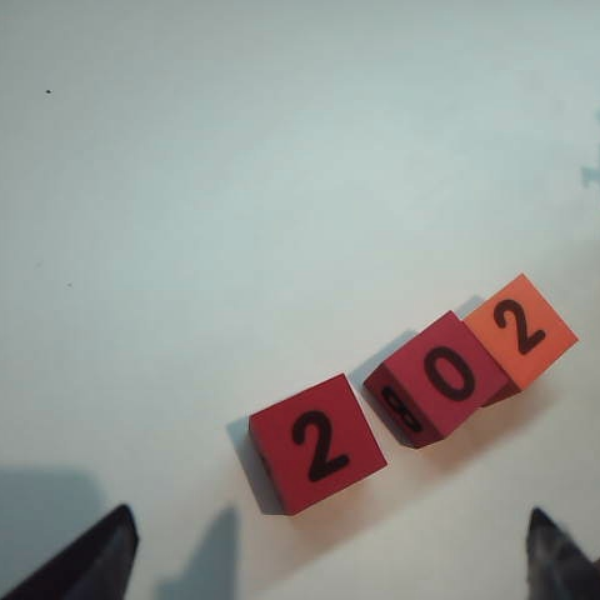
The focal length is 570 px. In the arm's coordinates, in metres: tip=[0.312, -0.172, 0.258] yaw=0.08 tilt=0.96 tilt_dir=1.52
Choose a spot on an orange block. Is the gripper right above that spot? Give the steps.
Orange block: at (516, 325)
Where the gripper would land: (282, 554)
Gap right in the image ~ 0.115 m
Gap up in the image ~ 0.117 m
Image right, in the arm's axes = (cos(yaw), sin(yaw)) = (cos(0.08), sin(0.08)) = (0.997, 0.080)
Image up, in the arm's axes = (-sin(yaw), cos(yaw)) = (-0.080, 0.997)
Move = gap right * image right + gap up * image up = 0.115 * (0.997, 0.080) + 0.117 * (-0.080, 0.997) = (0.105, 0.126) m
Target = tip + move = (0.312, -0.172) + (0.105, 0.126) = (0.417, -0.046) m
Length of the move = sqrt(0.105**2 + 0.126**2) = 0.164 m
Lined up (within 0.02 m)? 0.164 >= 0.02, so no
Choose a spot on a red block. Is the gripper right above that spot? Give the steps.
Red block: at (314, 440)
Where the gripper would land: (282, 554)
Gap right in the image ~ 0.009 m
Gap up in the image ~ 0.048 m
Image right, in the arm's axes = (cos(yaw), sin(yaw)) = (cos(0.08), sin(0.08)) = (0.997, 0.080)
Image up, in the arm's axes = (-sin(yaw), cos(yaw)) = (-0.080, 0.997)
Move = gap right * image right + gap up * image up = 0.009 * (0.997, 0.080) + 0.048 * (-0.080, 0.997) = (0.005, 0.049) m
Target = tip + move = (0.312, -0.172) + (0.005, 0.049) = (0.317, -0.123) m
Length of the move = sqrt(0.005**2 + 0.049**2) = 0.049 m
Lined up (within 0.02 m)? 0.049 >= 0.02, so no
